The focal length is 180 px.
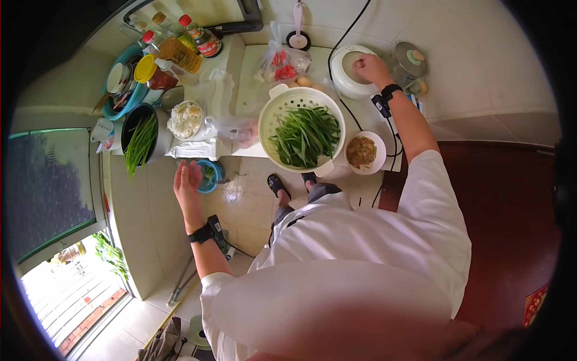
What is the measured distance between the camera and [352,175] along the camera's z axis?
130.7cm

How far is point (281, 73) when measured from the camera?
1.737ft

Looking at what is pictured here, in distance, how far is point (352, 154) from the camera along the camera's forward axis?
1.961 ft

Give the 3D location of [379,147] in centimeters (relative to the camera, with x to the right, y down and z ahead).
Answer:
(32.4, -12.6, 56.8)

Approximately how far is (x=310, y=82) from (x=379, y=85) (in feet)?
0.858

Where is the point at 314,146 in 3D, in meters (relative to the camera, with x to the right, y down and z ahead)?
(0.089, -0.115, 0.562)

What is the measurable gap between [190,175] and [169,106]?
27.0cm

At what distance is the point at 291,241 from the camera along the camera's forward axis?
39.2 centimetres

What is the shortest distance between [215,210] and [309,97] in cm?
113.1

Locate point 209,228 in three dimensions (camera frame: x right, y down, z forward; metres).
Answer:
(-0.200, 0.118, 0.445)

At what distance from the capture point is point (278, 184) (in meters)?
1.292

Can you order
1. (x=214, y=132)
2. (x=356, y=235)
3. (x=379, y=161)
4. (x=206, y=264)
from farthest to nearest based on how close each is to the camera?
(x=379, y=161), (x=214, y=132), (x=206, y=264), (x=356, y=235)

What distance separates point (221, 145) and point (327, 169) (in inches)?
13.52

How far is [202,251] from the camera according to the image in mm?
407

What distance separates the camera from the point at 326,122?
586mm

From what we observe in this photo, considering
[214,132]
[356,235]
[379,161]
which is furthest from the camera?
[379,161]

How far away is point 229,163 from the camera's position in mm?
1326

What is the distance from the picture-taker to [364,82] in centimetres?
49.5

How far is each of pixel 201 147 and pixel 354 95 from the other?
52.3 centimetres

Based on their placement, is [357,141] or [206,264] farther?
[357,141]

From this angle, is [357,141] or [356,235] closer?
[356,235]

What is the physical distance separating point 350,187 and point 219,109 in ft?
3.597
